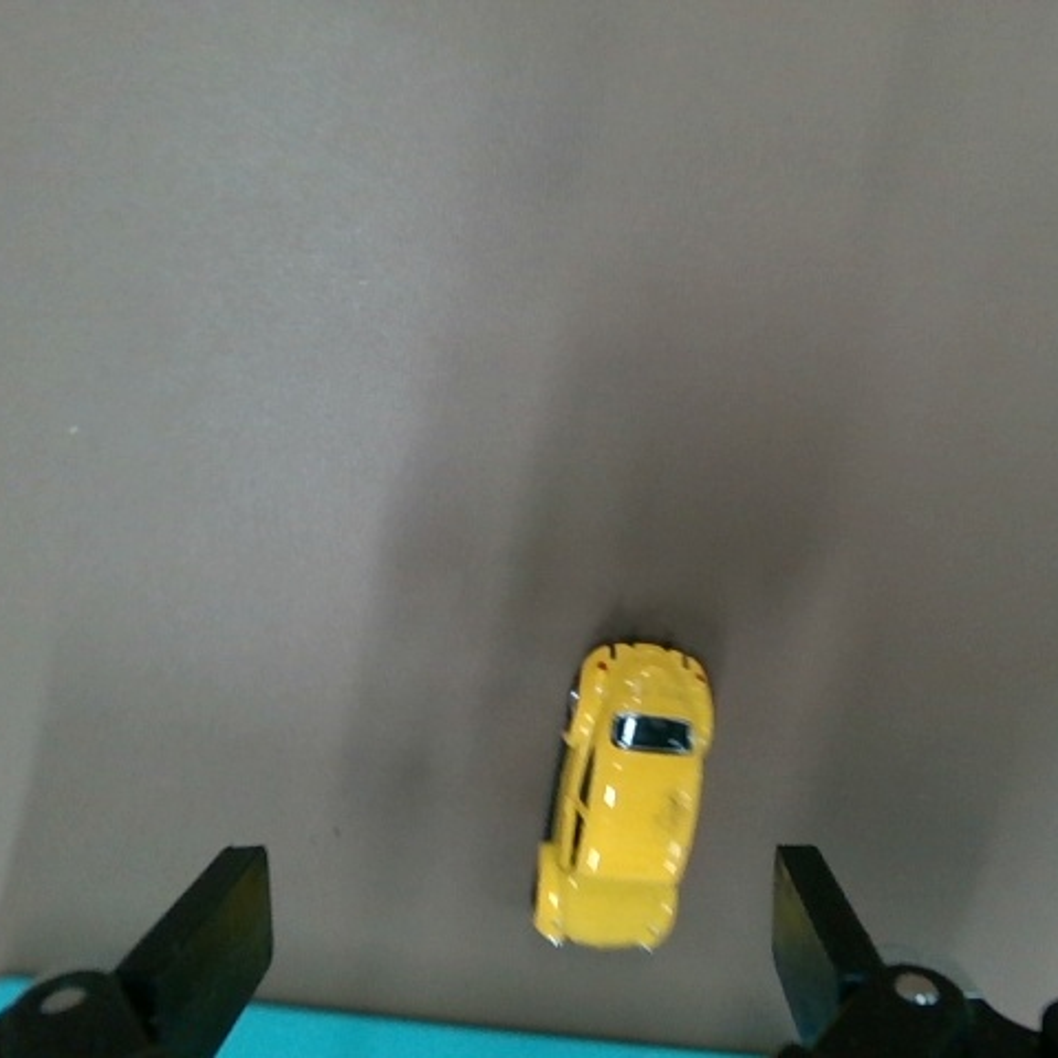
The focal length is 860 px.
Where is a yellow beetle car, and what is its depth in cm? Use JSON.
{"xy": [618, 843], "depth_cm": 26.2}
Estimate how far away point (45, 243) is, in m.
0.24
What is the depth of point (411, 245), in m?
0.25
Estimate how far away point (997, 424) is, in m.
0.29
